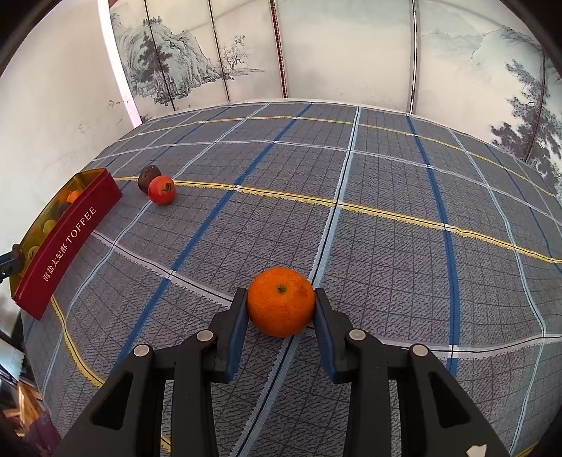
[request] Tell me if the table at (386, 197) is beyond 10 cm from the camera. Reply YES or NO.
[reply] YES
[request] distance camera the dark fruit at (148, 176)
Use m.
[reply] I'd say 0.23 m.
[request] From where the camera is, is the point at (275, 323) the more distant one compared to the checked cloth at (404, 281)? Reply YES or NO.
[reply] NO
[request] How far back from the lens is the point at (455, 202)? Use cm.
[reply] 17 cm or so.
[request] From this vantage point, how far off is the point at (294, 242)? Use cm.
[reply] 16 cm, roughly.
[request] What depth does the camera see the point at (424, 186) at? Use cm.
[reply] That's 19 cm.
